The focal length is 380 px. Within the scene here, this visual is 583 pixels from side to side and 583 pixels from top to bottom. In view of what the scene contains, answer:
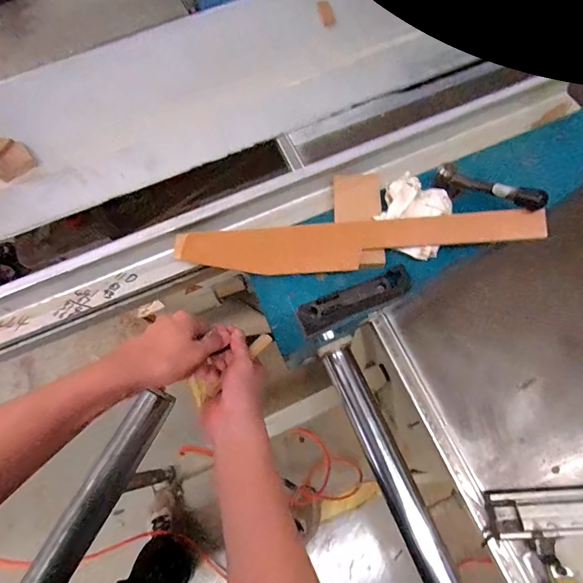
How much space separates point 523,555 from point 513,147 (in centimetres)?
49.8

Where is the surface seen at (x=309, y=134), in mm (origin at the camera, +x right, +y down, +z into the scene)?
(31, -263, 647)

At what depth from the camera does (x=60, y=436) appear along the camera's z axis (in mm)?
329

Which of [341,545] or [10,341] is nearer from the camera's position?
[10,341]

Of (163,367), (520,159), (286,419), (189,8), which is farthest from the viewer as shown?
(189,8)

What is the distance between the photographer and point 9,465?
29.5cm

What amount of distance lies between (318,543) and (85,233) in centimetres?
106.1

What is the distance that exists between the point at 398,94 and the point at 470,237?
34.8cm

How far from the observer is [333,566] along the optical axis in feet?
3.633

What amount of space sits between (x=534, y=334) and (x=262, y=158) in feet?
1.599

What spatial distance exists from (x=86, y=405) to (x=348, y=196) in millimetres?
381

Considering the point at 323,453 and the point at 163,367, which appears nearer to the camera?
the point at 163,367

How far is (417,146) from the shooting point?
1.796ft

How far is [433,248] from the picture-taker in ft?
1.548

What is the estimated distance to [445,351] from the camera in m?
0.505

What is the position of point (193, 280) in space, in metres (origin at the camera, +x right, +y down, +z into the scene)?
(-0.138, -0.015, 0.541)

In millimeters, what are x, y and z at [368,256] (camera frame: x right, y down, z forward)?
(95, -42, 470)

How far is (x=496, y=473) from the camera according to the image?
0.435m

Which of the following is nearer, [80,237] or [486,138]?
[486,138]

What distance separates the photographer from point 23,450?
0.302m

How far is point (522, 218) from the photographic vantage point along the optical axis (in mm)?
458

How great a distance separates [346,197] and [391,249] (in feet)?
0.303

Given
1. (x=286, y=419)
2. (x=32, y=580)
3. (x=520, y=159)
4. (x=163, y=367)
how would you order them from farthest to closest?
(x=286, y=419) → (x=520, y=159) → (x=32, y=580) → (x=163, y=367)
